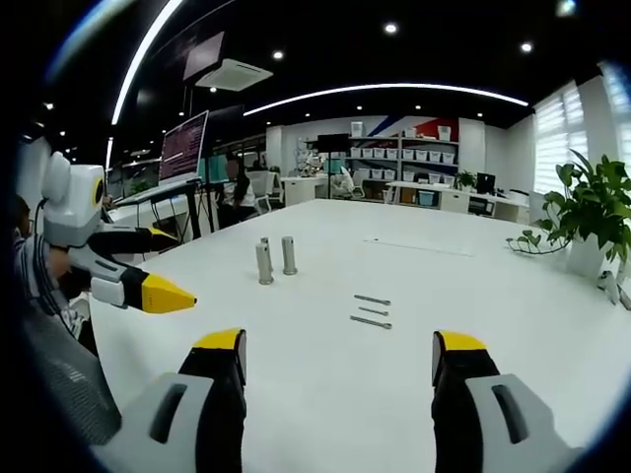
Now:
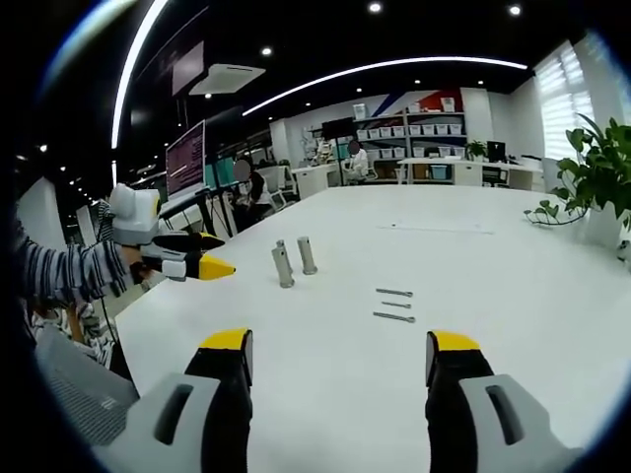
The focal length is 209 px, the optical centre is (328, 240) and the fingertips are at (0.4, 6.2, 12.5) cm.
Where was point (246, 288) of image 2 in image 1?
[225, 281]
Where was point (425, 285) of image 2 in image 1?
[403, 296]
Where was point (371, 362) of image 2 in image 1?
[346, 362]
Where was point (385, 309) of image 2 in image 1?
[362, 314]
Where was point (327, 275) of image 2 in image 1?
[307, 277]
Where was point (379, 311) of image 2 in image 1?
[356, 316]
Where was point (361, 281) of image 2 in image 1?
[340, 286]
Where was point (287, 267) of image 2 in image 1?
[268, 265]
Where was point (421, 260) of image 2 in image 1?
[401, 273]
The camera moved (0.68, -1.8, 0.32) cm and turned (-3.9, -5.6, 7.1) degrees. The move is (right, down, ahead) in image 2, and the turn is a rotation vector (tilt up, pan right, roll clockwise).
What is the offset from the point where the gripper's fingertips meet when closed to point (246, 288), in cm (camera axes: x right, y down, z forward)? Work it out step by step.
Match in image 1: (225, 281)
Lens distortion: too large to triangulate
Depth by eye: about 34.5 cm
Right of the camera: about -14.6 cm
Down from the camera: about 8.5 cm
Offset = (right, down, depth) - fingertips = (-14.6, 8.5, 34.5) - (0.4, 6.2, 12.5) = (-15.0, 2.3, 22.0) cm
Would the fingertips close on that exact spot? no
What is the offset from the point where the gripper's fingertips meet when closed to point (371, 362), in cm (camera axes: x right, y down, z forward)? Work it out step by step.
Match in image 1: (346, 362)
Lens distortion: too large to triangulate
Depth by eye: about 18.2 cm
Right of the camera: about 4.3 cm
Down from the camera: about 12.3 cm
Offset = (right, down, depth) - fingertips = (4.3, 12.3, 18.2) - (0.4, 6.2, 12.5) = (3.9, 6.1, 5.7) cm
Would the fingertips close on that exact spot? no
